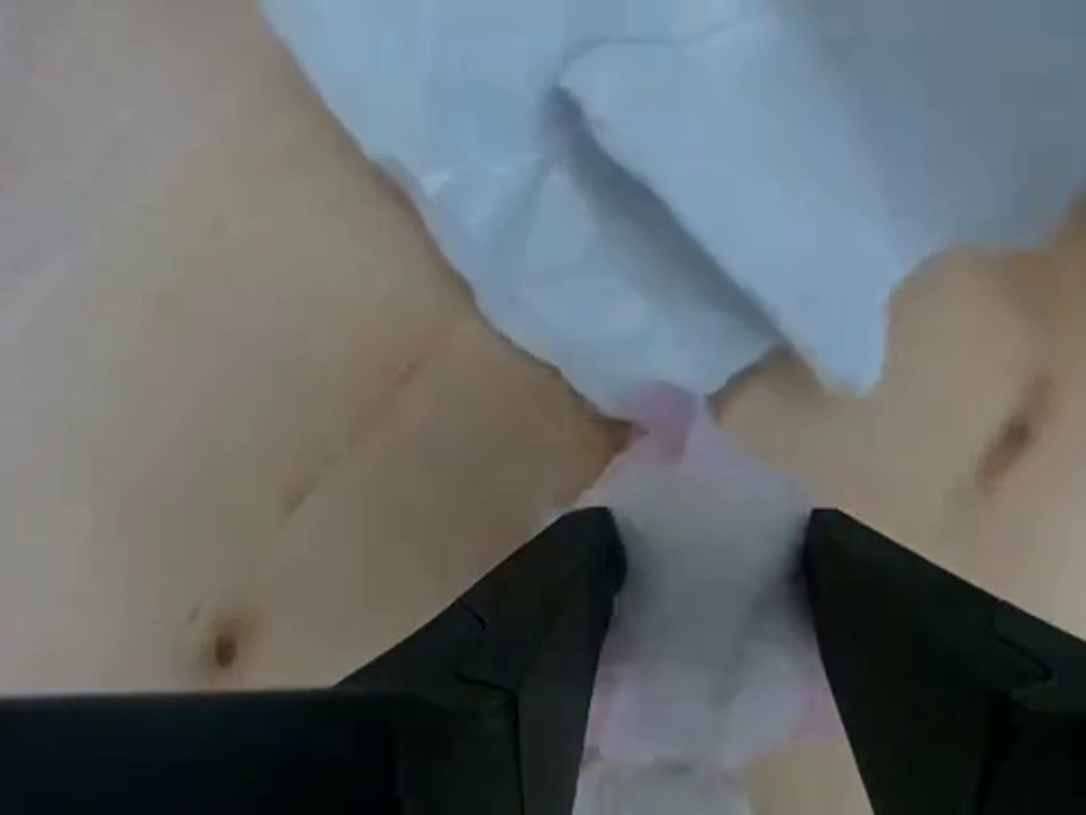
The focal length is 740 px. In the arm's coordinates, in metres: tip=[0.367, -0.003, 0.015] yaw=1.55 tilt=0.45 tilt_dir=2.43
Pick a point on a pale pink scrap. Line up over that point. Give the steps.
Pale pink scrap: pixel (691, 544)
Spot straight below the gripper: (709, 543)
Error right in the image ≈ -0.003 m
Error up in the image ≈ 0.000 m
Image right, in the arm's axes = (cos(yaw), sin(yaw)) = (cos(1.55), sin(1.55)) = (0.021, 1.000)
Image up, in the arm's axes = (-sin(yaw), cos(yaw)) = (-1.000, 0.021)
Move = error right · image right + error up · image up = -0.003 · (0.021, 1.000) + 0.000 · (-1.000, 0.021) = (0.000, -0.003) m
Goal = tip + move = (0.367, -0.003) + (0.000, -0.003) = (0.367, -0.006) m
Distance to move = √(0.000² + (-0.003)²) = 0.003 m
Lined up to begin with (within 0.02 m)? 0.003 < 0.02, so yes
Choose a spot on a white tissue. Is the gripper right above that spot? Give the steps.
White tissue: pixel (820, 184)
Spot straight below the gripper: (709, 543)
Error right in the image ≈ 0.020 m
Error up in the image ≈ 0.055 m
Image right, in the arm's axes = (cos(yaw), sin(yaw)) = (cos(1.55), sin(1.55)) = (0.021, 1.000)
Image up, in the arm's axes = (-sin(yaw), cos(yaw)) = (-1.000, 0.021)
Move = error right · image right + error up · image up = 0.020 · (0.021, 1.000) + 0.055 · (-1.000, 0.021) = (-0.055, 0.021) m
Goal = tip + move = (0.367, -0.003) + (-0.055, 0.021) = (0.312, 0.018) m
Distance to move = √((-0.055)² + 0.021²) = 0.059 m
Lined up (within 0.02 m)? 0.059 ≥ 0.02, so no
